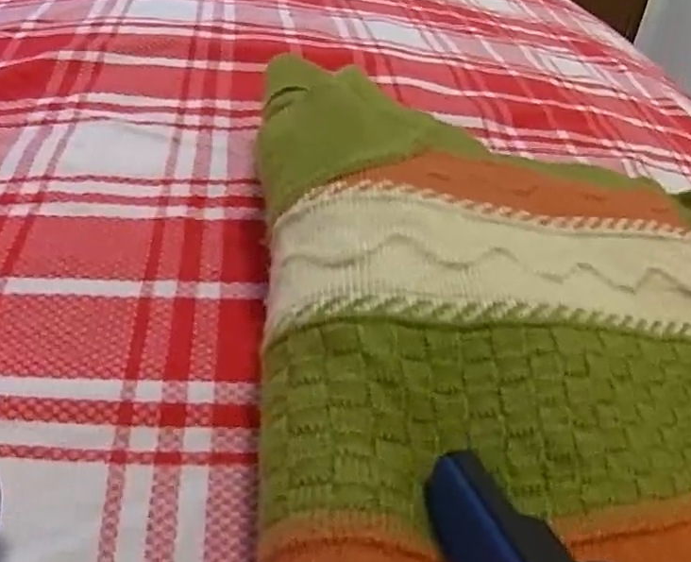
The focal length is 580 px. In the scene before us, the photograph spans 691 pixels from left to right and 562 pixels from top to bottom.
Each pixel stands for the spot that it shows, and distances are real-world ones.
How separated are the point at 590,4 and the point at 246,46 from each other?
2.353m

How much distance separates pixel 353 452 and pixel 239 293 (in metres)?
0.085

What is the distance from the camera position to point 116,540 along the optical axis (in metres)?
0.114

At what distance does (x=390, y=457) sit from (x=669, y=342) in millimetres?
91

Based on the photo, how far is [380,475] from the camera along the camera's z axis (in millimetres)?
105

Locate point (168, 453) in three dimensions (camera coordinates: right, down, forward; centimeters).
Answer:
(-4.3, 4.3, 13.3)

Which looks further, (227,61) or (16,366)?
(227,61)

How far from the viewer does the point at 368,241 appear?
0.142 metres

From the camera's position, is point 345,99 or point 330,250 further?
point 345,99

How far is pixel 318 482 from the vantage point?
0.104m

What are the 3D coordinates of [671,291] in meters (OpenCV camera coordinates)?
(0.101, 0.002, 0.158)

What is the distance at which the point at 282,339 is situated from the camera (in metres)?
0.132

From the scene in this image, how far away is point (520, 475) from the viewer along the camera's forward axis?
0.111 meters

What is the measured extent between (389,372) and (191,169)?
0.450ft

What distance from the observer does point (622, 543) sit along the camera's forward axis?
10.3 centimetres

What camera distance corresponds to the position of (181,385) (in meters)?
0.148

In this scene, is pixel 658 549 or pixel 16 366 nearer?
pixel 658 549
